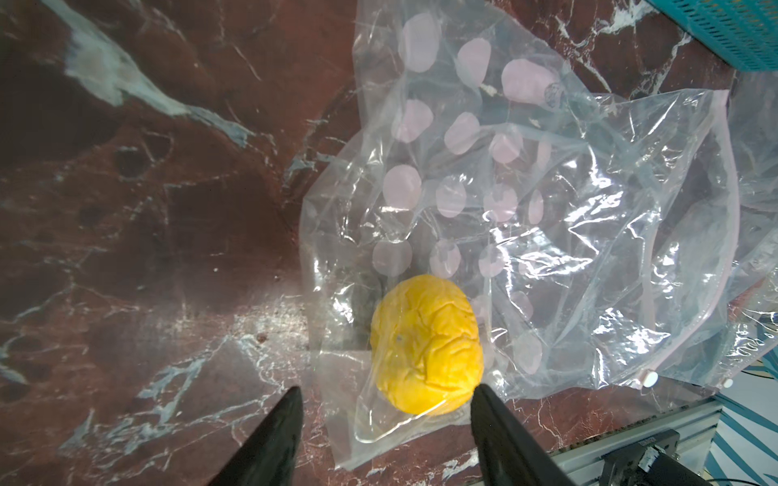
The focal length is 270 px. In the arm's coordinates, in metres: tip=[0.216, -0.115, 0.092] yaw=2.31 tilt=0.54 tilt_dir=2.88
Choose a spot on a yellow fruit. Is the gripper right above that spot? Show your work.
Yellow fruit: at (428, 353)
Where the gripper would land: (329, 307)
Gap right in the picture ≈ 0.034 m
Gap up in the picture ≈ -0.008 m
Picture right, in the arm's axes = (cos(yaw), sin(yaw)) = (cos(2.31), sin(2.31)) = (-0.674, 0.739)
Picture up, in the arm's axes = (-sin(yaw), cos(yaw)) = (-0.739, -0.674)
Move = gap right × picture right + gap up × picture up = 0.034 × (-0.674, 0.739) + (-0.008) × (-0.739, -0.674) = (-0.017, 0.031) m
Target = tip + move = (0.216, -0.115) + (-0.017, 0.031) = (0.199, -0.084) m
Length of the move = √((-0.017)² + 0.031²) = 0.035 m
Lined up (within 0.02 m)? 0.035 ≥ 0.02, so no
